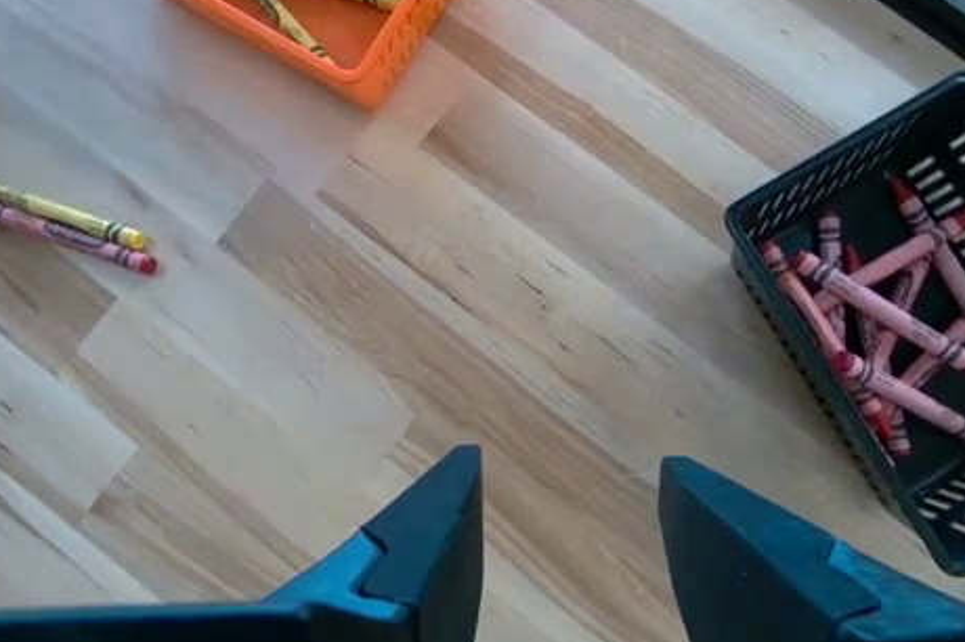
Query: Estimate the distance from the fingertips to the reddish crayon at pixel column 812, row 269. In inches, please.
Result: 8.1 inches.
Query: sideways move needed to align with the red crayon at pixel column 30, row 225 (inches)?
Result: 9.0 inches to the left.
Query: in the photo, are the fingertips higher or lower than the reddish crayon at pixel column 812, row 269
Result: Lower.
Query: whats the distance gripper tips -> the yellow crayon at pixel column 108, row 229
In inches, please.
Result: 11.0 inches.
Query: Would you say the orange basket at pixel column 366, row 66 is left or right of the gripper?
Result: Left.
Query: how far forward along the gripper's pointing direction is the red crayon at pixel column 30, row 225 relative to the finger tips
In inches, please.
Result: 8.0 inches.
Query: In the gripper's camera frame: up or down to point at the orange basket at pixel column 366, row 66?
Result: Up.
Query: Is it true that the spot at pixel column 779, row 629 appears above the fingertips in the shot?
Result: No.
